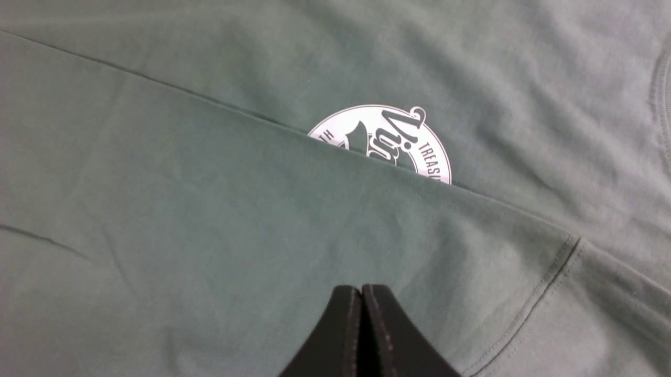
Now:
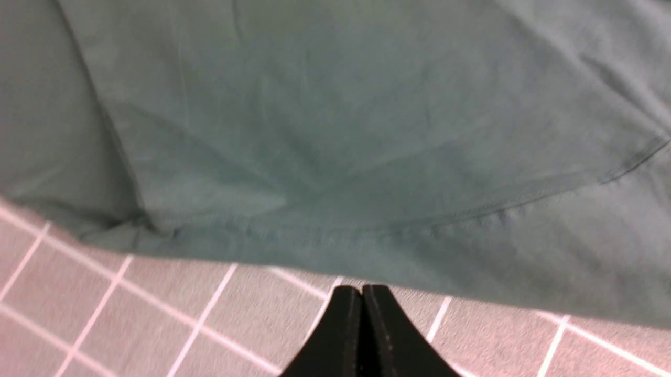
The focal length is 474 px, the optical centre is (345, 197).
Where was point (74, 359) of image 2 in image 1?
out of view
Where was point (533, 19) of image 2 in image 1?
[460, 54]
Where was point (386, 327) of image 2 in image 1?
on the gripper
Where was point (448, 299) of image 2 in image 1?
hidden
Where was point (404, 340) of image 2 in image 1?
on the gripper
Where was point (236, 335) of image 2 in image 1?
out of view
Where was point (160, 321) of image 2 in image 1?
out of view
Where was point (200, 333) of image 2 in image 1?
out of view
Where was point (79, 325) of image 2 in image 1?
out of view
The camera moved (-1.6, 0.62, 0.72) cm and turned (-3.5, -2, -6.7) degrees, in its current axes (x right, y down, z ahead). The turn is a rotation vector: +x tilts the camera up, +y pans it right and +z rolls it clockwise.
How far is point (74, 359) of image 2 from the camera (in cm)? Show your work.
Same point in image 1: out of view, so can't triangulate
Estimated depth ≈ 23.4 cm
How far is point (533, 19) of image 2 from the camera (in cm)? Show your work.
Same point in image 1: (460, 54)
Lens distortion: small
Without the rotation = (460, 54) rotated by (3.5, 2, 6.7) degrees = (498, 36)
Parallax in x = 498 − 533 = -35 px
Pixels from centre = 498 − 345 = 153 px
Depth = (focal length × move right − pixels from centre × move ahead) / parallax = (474 × (-1.6) − 153 × 0.72) / (-35) = (-758.4 − 110.16) / (-35) = -868.56 / (-35) = 24.8 cm
